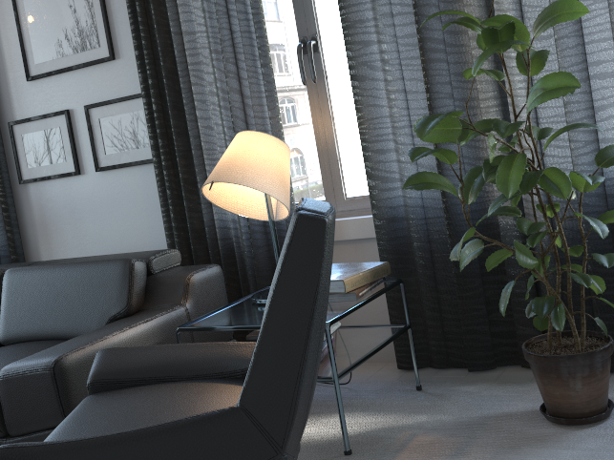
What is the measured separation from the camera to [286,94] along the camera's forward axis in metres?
3.57

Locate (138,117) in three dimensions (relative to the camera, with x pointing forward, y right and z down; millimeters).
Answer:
(3889, -780, -520)

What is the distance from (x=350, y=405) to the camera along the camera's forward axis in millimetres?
3047

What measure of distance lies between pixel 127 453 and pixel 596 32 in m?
2.04

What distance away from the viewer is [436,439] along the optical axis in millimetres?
2607

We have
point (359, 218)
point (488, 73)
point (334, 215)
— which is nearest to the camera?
point (334, 215)

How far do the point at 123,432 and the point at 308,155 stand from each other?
6.48 feet

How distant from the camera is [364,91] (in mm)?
3197

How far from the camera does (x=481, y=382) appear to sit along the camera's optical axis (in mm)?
3053

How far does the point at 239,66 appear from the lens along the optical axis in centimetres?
347

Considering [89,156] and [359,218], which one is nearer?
[359,218]

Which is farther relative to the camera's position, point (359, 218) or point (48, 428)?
point (359, 218)

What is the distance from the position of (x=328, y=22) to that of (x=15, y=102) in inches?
71.5

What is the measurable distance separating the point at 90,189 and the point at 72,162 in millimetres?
162

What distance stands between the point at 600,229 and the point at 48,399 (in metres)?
1.71

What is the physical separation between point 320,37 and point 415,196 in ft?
2.57

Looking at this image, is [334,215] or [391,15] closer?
[334,215]

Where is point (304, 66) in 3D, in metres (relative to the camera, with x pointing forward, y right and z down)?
(3.47, -0.01, -0.68)

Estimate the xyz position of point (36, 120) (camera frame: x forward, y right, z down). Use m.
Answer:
(4.21, -1.36, -0.55)

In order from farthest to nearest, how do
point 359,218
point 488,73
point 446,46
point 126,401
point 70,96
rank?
1. point 70,96
2. point 359,218
3. point 446,46
4. point 488,73
5. point 126,401

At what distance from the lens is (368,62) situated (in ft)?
10.4

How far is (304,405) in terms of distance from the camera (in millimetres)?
1928

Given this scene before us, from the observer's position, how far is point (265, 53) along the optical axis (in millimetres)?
3389
